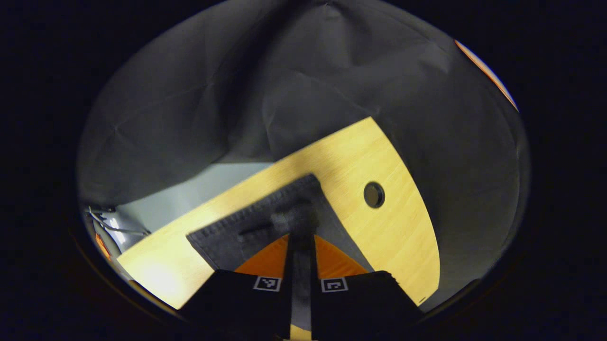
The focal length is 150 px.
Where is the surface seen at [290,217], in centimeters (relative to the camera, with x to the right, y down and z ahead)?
(-2.0, 7.9, 22.7)

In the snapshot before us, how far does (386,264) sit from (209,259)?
37.1 centimetres

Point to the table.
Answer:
(403, 227)

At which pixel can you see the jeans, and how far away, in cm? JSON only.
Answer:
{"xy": [251, 232], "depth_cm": 20.0}

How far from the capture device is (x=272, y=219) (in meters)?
0.217

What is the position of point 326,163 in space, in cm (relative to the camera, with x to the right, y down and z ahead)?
(4.3, -2.1, 28.4)

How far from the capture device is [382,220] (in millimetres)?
287

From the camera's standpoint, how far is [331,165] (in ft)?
0.938

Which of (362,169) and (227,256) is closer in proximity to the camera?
(227,256)

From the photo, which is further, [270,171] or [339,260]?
[270,171]

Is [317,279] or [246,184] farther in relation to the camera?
[246,184]

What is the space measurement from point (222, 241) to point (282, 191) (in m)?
0.132

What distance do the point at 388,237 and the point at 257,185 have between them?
31.1cm

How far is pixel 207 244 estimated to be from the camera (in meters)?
0.172

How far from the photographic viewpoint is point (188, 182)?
0.926 meters

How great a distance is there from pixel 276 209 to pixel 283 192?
1.30 inches

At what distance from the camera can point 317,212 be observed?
0.796 ft

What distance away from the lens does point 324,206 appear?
24.9 cm

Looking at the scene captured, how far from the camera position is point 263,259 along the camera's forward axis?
0.287 ft
